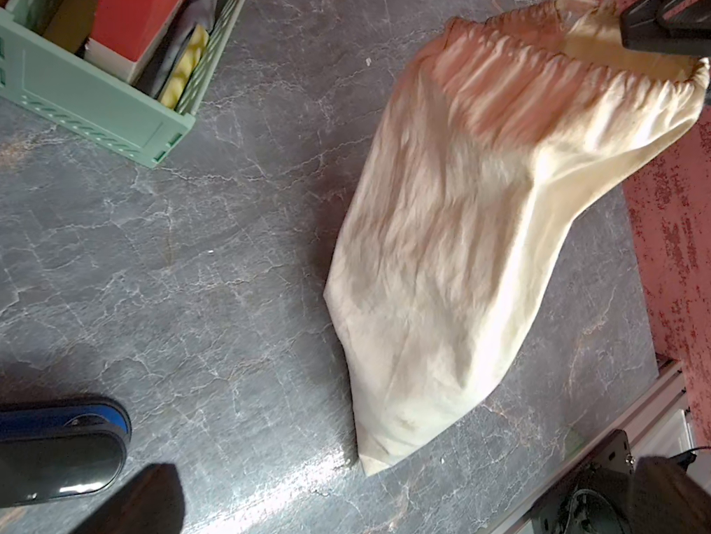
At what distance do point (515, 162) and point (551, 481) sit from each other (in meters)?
0.451

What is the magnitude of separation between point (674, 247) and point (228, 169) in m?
0.690

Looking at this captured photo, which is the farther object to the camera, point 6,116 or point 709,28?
point 6,116

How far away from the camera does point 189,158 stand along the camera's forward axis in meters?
0.333

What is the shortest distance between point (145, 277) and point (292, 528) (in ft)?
0.636

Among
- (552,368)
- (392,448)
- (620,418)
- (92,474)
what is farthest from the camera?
(620,418)

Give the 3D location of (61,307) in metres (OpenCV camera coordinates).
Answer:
(-0.164, 0.020, 0.292)

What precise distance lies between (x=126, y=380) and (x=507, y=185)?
247 millimetres

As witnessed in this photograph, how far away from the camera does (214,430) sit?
0.334m

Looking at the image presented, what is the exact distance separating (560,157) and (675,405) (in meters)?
0.703

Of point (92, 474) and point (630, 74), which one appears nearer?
point (630, 74)

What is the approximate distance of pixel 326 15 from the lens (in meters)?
0.400

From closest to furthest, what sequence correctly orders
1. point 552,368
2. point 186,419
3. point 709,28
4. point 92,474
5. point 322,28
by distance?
point 709,28, point 92,474, point 186,419, point 322,28, point 552,368

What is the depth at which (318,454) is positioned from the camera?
374mm

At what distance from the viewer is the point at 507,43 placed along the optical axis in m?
0.204

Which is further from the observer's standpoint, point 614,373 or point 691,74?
point 614,373

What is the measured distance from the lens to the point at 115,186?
0.308m

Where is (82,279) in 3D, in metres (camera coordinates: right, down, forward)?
(-0.157, 0.005, 0.297)

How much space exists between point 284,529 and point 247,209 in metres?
0.212

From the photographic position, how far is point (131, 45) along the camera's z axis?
20.9cm

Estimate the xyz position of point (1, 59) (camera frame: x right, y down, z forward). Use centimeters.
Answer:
(-16.7, -9.4, 23.7)

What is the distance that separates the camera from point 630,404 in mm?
637

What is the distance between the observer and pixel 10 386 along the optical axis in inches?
10.98
